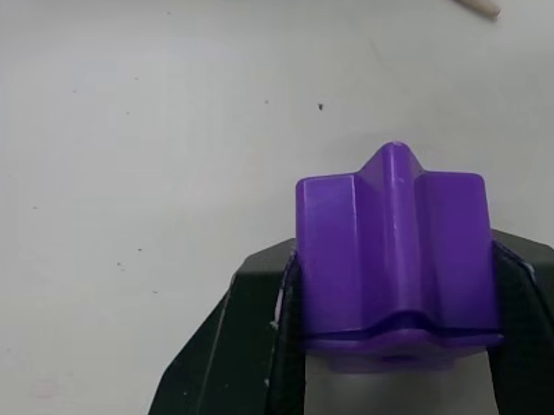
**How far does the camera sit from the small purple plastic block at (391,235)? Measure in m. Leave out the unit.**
0.079

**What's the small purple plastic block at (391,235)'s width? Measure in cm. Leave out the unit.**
2.9

